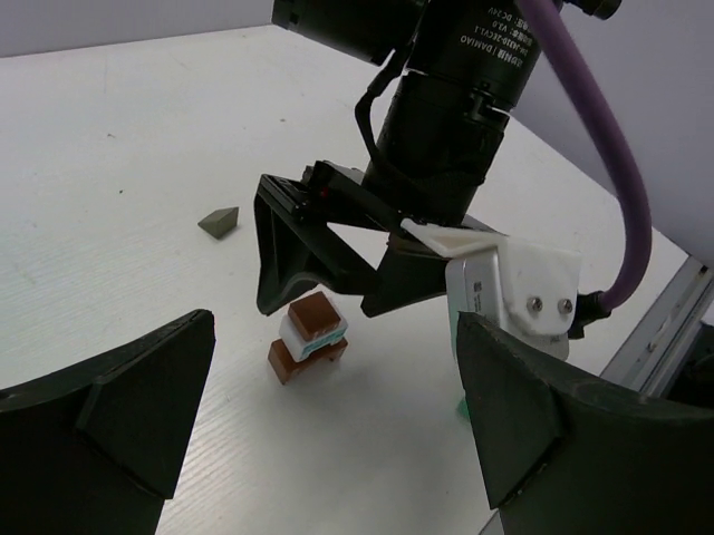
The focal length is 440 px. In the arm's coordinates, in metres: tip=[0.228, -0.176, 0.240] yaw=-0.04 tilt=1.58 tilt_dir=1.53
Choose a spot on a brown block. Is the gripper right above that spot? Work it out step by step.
Brown block: pixel (314, 314)
Where the gripper would land: (257, 487)
Error right in the picture ≈ 0.019 m
Error up in the picture ≈ 0.104 m
Picture right, in the arm's axes = (cos(yaw), sin(yaw)) = (cos(-0.04), sin(-0.04)) = (0.999, -0.040)
Picture up, in the arm's axes = (-sin(yaw), cos(yaw)) = (0.040, 0.999)
Move = error right · picture right + error up · picture up = 0.019 · (0.999, -0.040) + 0.104 · (0.040, 0.999) = (0.023, 0.103) m
Goal = tip + move = (0.228, -0.176) + (0.023, 0.103) = (0.251, -0.073) m
Length of the move = √(0.023² + 0.103²) = 0.106 m
Lined up (within 0.02 m)? 0.106 ≥ 0.02, so no
